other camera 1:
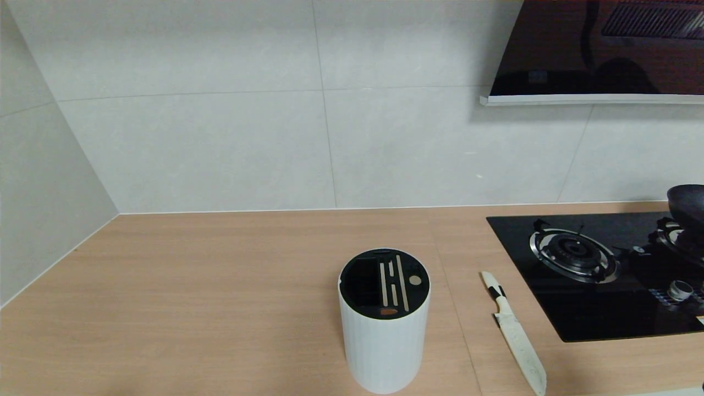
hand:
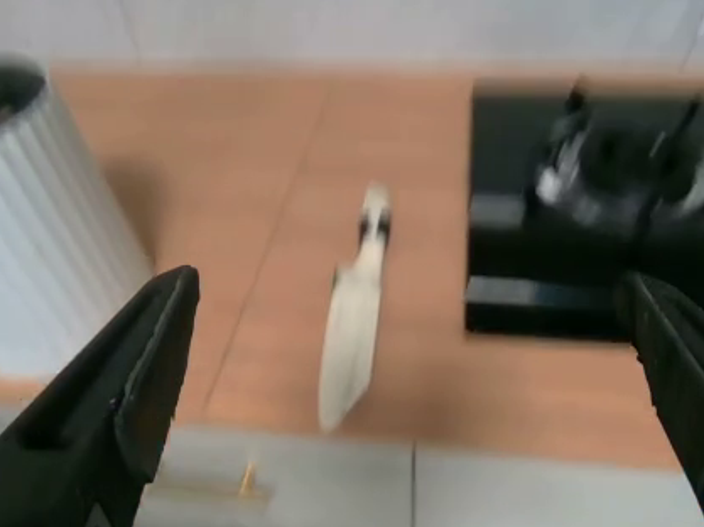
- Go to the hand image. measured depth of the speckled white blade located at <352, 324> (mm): 445
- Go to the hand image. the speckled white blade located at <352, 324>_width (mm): 41
